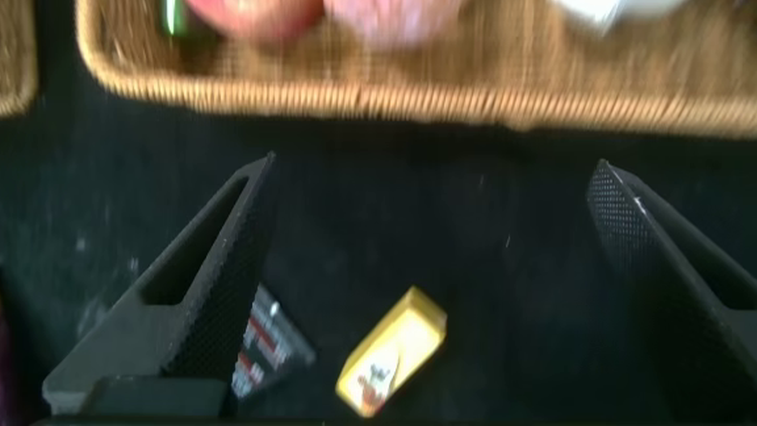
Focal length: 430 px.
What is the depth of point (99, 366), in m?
0.065
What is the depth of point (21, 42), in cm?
26.0
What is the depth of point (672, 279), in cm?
8.9
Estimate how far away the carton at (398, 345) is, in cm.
23.1
